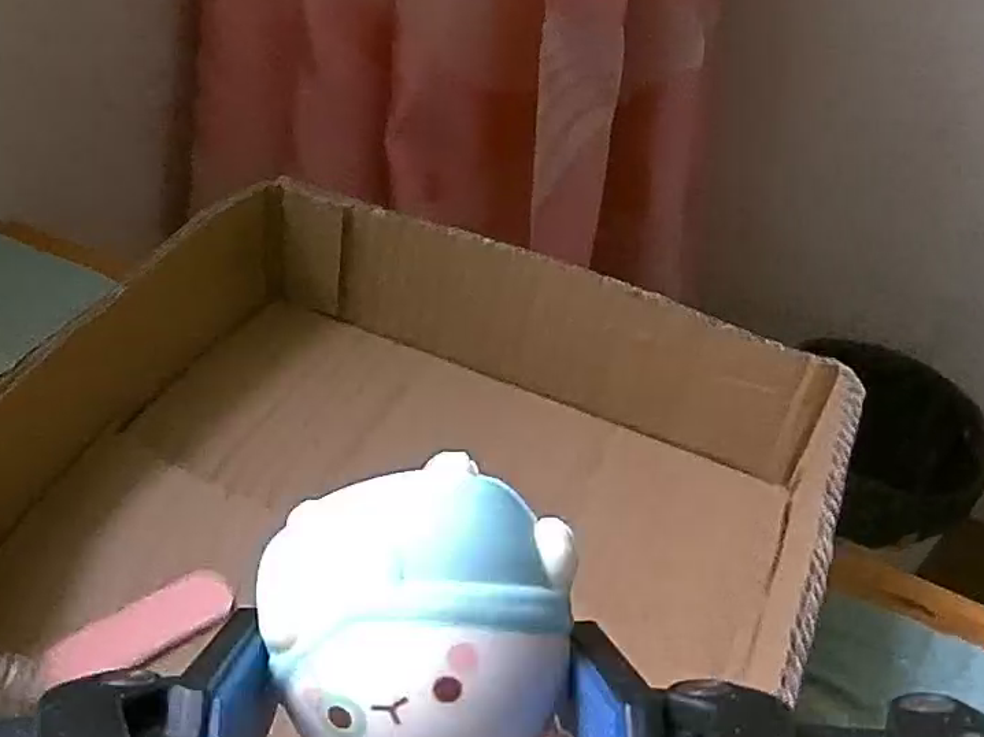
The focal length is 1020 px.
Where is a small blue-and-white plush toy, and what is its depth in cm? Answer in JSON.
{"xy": [411, 597], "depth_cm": 11.8}
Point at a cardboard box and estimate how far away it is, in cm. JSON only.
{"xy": [304, 344], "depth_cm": 43.1}
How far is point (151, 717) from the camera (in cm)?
10.1
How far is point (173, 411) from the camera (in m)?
0.389
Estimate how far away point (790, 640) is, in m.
0.259
